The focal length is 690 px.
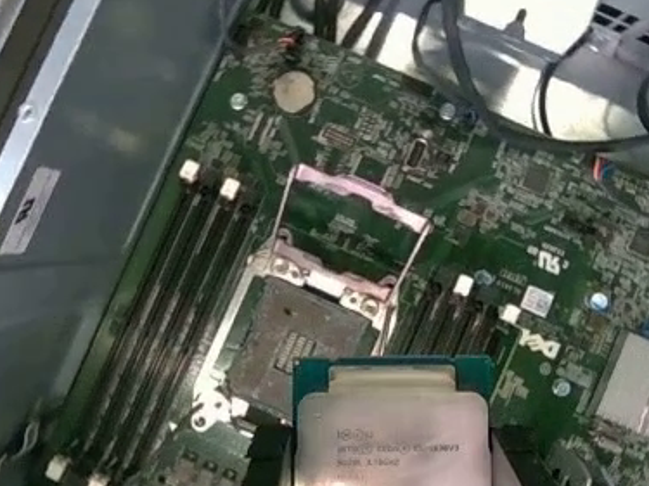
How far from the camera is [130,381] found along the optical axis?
33.3cm

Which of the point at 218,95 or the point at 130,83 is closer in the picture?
the point at 130,83

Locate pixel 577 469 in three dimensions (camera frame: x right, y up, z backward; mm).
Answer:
(99, -89, -272)

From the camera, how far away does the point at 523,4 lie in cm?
24.1

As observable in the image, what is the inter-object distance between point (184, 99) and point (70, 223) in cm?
8.7

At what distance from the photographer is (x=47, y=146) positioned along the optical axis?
196 mm

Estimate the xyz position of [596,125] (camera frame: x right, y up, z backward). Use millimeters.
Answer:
(135, 59, -333)

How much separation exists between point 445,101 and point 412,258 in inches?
3.03

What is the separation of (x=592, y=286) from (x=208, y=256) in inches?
7.14

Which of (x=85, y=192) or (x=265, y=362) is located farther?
(x=265, y=362)

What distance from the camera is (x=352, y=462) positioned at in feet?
0.507

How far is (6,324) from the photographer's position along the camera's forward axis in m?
0.245

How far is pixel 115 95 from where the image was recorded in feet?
0.772

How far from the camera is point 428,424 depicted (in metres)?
0.154

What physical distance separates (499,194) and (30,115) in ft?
0.701

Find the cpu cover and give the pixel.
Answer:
[359,198]

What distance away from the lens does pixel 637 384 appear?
1.017ft
